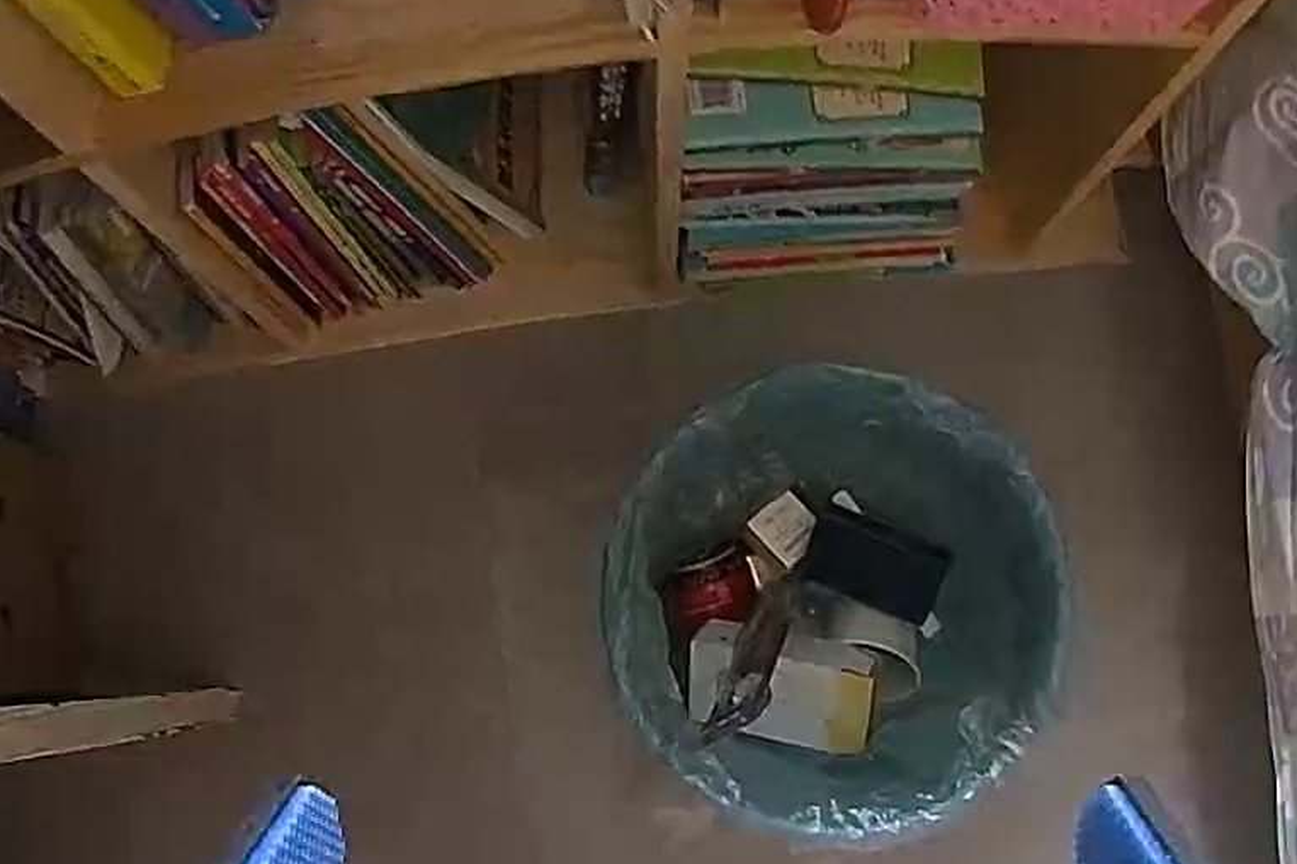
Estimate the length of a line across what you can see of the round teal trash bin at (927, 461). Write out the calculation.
Physical size: about 23.6 cm
Edge pixels: (603, 569), (1067, 636)
Apparent size = sqrt((1067 - 603)^2 + (636 - 569)^2) = 469 px
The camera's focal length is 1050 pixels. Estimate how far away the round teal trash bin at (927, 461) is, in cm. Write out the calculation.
Distance = focal length * physical size / apparent size = 1050 * 23.6 / 469 = 52.8 cm
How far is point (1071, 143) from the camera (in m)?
0.628
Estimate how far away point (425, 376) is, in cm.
75.0
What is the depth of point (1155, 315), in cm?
79.8
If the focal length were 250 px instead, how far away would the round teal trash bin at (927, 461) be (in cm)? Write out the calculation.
Distance = focal length * physical size / apparent size = 250 * 23.6 / 469 = 12.6 cm
